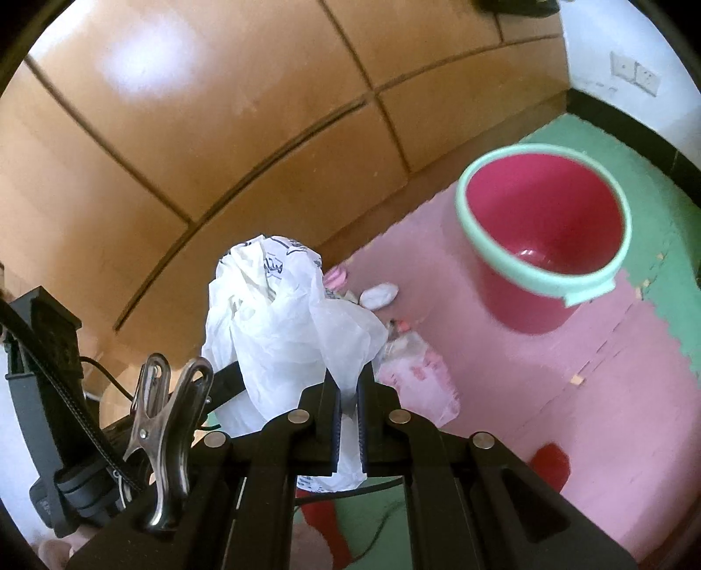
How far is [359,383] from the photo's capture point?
0.096m

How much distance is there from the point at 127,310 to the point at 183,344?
0.597 ft

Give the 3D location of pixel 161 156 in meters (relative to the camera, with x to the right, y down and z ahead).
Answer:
(-0.294, -0.215, 0.302)

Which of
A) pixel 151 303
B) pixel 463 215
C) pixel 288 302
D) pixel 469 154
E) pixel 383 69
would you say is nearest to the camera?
pixel 288 302

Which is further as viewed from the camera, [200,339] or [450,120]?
[200,339]

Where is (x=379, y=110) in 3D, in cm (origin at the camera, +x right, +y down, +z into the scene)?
(5.2, -33.5, 40.8)

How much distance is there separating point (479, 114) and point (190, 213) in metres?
0.655

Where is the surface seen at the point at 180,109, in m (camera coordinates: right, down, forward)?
(-0.251, -0.272, 0.268)

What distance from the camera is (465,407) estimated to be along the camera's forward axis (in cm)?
41.6

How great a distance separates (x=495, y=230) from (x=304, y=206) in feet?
1.177

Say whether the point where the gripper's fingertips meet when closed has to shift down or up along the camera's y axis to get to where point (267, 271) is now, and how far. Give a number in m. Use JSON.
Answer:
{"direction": "up", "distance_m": 0.049}

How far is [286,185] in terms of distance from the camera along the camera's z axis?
445 mm

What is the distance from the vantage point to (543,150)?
28.3 centimetres

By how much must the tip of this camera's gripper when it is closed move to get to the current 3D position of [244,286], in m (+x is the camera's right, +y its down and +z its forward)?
(-0.060, -0.041, 0.013)

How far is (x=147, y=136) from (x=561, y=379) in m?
0.788

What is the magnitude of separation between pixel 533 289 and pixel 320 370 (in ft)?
0.763

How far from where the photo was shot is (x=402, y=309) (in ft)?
1.838

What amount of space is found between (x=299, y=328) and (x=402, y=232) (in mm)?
575

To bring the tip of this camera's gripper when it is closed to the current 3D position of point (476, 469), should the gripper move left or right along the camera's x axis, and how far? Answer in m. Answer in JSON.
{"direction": "right", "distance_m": 0.031}

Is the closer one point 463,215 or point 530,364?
point 463,215

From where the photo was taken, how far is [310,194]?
0.479 metres

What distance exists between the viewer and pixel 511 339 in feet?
1.411

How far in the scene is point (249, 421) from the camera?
6.16 inches

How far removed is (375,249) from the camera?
66.5cm

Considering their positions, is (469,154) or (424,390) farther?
(469,154)

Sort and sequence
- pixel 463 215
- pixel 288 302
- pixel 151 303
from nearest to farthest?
pixel 288 302, pixel 463 215, pixel 151 303

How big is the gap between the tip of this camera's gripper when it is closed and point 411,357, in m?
0.301
